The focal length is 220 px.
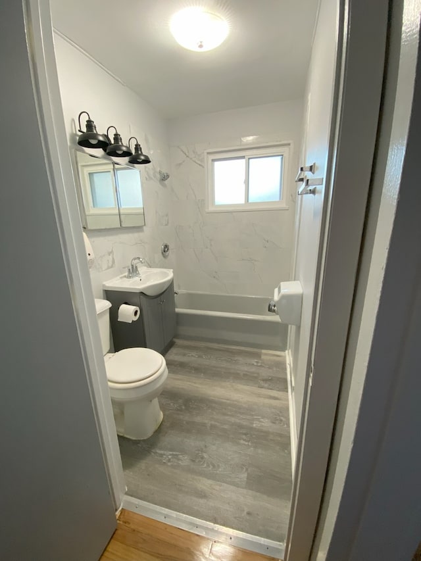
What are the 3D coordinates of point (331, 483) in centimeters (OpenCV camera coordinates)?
(36, 60, 65)

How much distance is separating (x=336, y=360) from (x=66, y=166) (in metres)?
1.05

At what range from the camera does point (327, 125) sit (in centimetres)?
73

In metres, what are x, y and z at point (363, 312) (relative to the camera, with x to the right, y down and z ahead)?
(0.31, 0.07, 0.45)

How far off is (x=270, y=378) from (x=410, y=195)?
1.96 meters

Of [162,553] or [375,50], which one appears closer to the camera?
[375,50]

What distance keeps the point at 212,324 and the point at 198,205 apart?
1.57m

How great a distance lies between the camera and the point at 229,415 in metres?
1.63

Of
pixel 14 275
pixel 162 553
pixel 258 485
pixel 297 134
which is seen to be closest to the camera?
pixel 14 275

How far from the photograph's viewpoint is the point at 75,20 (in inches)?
53.1

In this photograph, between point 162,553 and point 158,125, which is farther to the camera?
point 158,125

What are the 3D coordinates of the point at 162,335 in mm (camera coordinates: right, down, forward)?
(-487, 550, 2215)

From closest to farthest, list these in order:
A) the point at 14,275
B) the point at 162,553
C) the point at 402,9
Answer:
the point at 402,9 → the point at 14,275 → the point at 162,553

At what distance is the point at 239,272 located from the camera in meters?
3.00

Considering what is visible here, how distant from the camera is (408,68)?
323mm

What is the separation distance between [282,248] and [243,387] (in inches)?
67.1

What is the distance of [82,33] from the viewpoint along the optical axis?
146 centimetres

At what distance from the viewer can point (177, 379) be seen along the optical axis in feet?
6.59

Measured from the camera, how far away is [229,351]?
2402mm

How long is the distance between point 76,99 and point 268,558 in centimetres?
287

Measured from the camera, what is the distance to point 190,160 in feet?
9.27

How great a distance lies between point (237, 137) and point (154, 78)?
106 cm

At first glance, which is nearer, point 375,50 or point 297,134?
point 375,50
